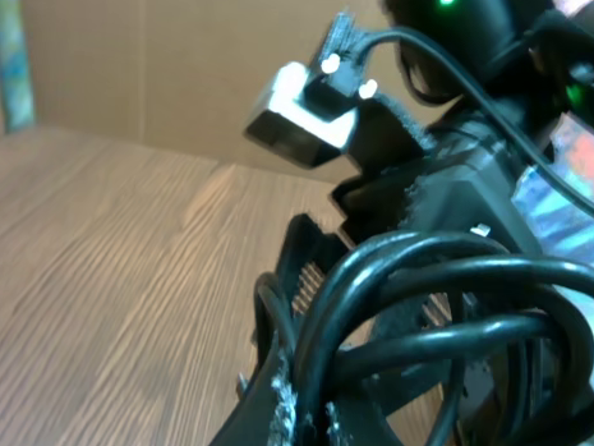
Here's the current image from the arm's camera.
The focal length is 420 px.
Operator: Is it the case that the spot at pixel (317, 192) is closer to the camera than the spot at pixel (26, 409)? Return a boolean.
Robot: false
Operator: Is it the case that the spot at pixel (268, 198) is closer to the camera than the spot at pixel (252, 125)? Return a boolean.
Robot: false
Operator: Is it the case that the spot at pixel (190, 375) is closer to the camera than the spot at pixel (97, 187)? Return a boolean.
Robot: true
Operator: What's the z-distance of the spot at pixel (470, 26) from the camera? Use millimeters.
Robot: 196
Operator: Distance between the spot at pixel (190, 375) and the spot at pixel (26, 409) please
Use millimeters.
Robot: 140
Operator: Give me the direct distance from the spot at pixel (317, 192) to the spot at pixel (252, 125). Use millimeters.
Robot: 633
